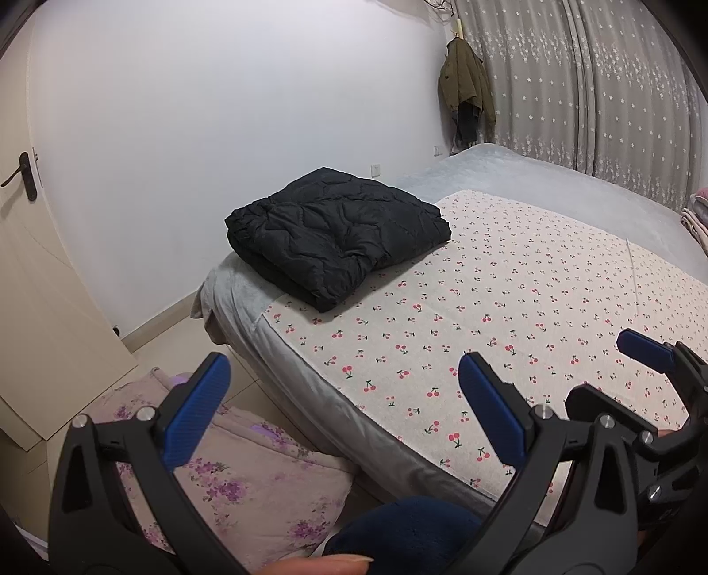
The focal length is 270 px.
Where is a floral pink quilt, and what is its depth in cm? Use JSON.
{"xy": [230, 478], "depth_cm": 28.0}
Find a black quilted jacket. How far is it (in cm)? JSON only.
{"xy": [339, 235], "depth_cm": 47.5}
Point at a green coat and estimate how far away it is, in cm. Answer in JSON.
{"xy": [465, 80], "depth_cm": 170.3}
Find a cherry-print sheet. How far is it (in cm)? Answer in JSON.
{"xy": [509, 319], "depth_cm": 35.1}
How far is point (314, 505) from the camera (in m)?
0.265
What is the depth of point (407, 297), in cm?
42.9
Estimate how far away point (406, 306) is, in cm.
41.2
